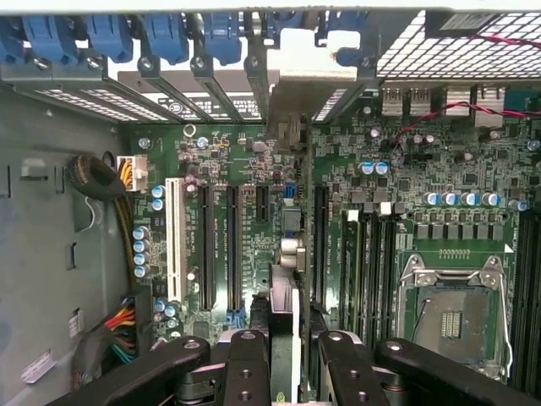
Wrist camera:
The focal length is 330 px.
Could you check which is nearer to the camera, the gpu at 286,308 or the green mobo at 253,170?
The gpu is the nearer one.

